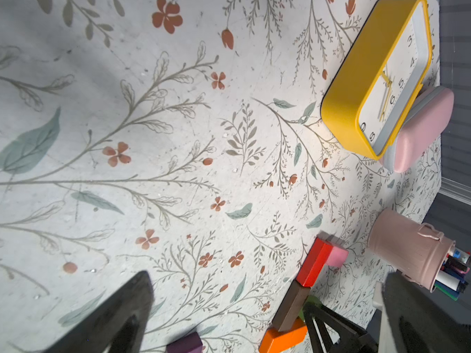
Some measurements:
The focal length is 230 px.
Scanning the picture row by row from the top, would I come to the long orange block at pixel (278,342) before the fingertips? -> no
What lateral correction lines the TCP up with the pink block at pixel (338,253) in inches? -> 4.0 inches right
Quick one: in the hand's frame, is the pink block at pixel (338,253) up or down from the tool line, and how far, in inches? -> 7.5 inches down
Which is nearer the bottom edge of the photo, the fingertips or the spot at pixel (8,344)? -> the spot at pixel (8,344)
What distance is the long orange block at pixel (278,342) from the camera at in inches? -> 12.0 inches
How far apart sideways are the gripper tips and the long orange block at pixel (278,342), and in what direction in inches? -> 0.4 inches right
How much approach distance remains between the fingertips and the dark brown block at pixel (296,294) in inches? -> 5.1 inches
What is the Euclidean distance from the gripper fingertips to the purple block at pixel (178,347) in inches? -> 6.8 inches
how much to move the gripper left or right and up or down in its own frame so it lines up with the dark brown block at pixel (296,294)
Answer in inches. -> 1.4 inches right, then 7.9 inches down
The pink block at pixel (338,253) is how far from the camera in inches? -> 13.5 inches
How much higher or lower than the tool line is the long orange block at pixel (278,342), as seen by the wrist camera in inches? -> 10.1 inches down
